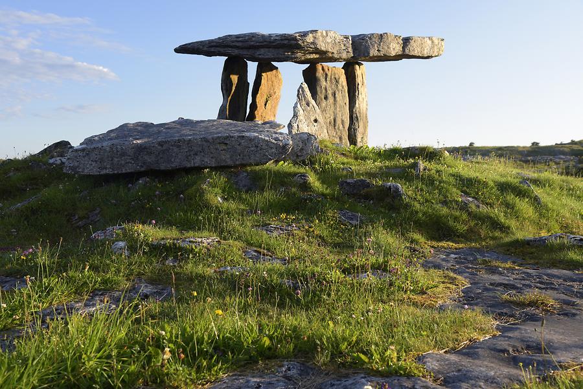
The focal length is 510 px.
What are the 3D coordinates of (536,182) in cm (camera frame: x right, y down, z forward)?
(813, -39, 1680)

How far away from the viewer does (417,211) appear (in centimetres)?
1228

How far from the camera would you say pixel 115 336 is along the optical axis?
445 cm

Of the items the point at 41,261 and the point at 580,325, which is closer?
the point at 580,325

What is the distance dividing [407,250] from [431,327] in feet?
14.8

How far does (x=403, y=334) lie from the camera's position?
5074 millimetres

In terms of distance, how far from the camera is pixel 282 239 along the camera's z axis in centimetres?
995

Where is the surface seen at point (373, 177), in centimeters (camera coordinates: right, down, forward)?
(233, -48, 1441)

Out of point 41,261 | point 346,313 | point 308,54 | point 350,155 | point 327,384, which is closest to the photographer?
point 327,384

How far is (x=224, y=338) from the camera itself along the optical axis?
4.76m

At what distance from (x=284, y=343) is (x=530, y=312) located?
12.2 ft

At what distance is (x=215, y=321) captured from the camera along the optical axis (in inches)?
204

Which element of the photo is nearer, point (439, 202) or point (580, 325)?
point (580, 325)

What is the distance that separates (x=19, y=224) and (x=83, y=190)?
197 cm

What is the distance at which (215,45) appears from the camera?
20.0 m

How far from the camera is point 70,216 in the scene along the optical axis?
12.9 meters

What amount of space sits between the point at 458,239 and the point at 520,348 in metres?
6.89

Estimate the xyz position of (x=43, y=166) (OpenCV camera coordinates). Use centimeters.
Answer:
(-857, -99, 1752)

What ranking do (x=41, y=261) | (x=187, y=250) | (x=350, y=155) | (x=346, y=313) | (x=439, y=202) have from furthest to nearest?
(x=350, y=155) > (x=439, y=202) > (x=187, y=250) > (x=41, y=261) > (x=346, y=313)

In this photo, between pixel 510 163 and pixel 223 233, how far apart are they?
16.0 meters

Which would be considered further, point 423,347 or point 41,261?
point 41,261

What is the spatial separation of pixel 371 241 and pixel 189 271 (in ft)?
12.0

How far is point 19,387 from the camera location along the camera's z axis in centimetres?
368
